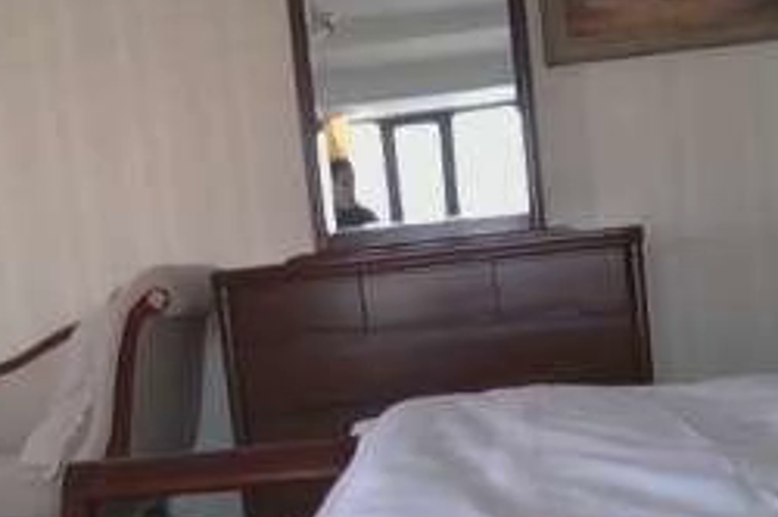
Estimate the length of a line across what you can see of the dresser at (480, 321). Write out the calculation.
Real size ≈ 114.3 cm
Edges: (224, 357), (641, 300)
Size in pixels = √((641 − 224)² + (357 − 300)²) = 421 px
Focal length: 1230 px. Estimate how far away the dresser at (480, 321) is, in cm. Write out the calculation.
Distance from the camera = focal length × real size / size in pixels = 1230 × 114.3 / 421 = 333.9 cm
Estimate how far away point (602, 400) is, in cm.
160.5
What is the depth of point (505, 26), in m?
3.646
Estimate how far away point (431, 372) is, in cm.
335.4
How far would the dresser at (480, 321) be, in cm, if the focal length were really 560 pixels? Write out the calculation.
Distance from the camera = focal length × real size / size in pixels = 560 × 114.3 / 421 = 152.0 cm
